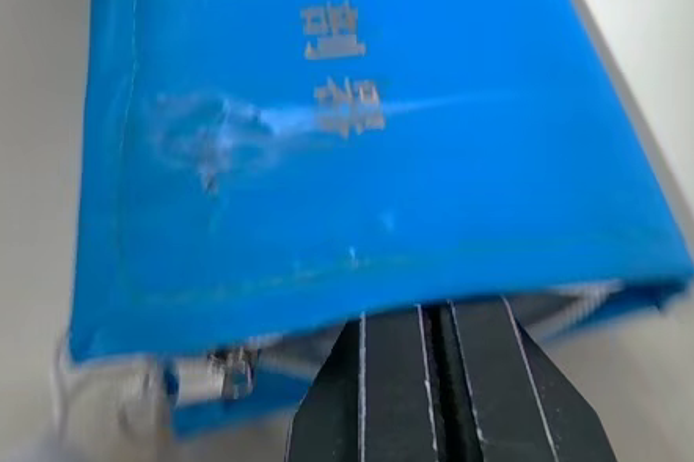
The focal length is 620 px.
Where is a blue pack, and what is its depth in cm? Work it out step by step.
Position in the image: (355, 113)
Edges: (85, 116), (627, 116)
Span in the image = 627 - 85 = 542 px
Physical span ≈ 9.3 cm
Distance from the camera = focal length * physical span / span in the image = 620 * 9.3 / 542 = 10.6 cm
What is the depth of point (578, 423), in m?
0.06
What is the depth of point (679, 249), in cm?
9.6
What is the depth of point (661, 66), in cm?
12.8
